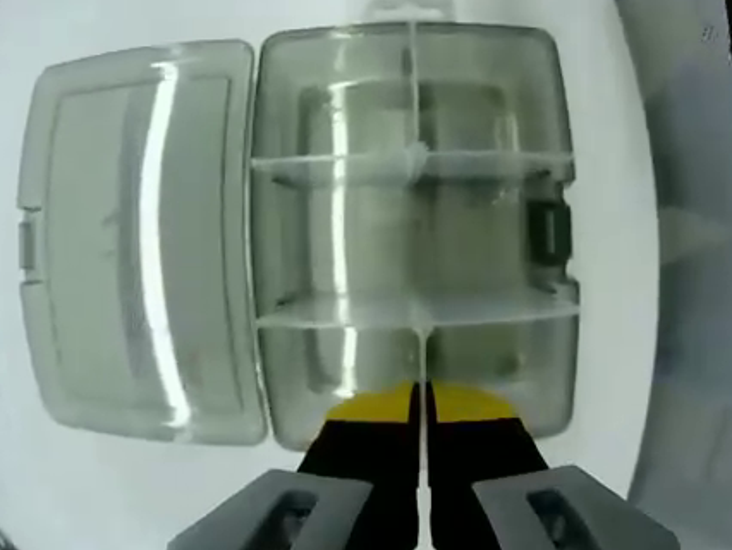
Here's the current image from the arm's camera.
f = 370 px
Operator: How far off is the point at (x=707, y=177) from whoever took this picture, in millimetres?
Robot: 142 mm
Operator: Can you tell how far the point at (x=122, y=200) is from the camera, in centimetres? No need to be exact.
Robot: 13 cm
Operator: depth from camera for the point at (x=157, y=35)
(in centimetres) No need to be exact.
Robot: 17 cm
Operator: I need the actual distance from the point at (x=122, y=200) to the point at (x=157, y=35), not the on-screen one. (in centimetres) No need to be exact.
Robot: 13 cm
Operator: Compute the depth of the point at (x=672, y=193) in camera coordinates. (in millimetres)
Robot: 162 mm
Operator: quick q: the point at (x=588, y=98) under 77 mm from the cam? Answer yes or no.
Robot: no
